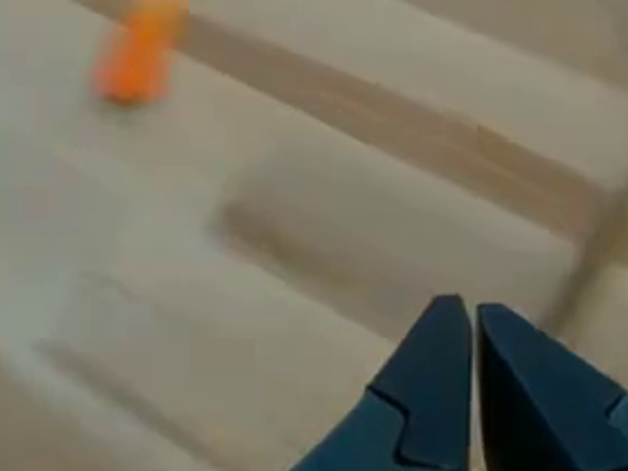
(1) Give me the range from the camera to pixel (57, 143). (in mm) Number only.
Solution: 224
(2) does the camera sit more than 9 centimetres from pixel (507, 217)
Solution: yes
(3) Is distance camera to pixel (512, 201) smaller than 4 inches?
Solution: no
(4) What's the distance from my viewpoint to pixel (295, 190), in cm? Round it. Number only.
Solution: 20
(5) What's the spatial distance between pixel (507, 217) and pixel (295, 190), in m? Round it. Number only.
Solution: 0.06
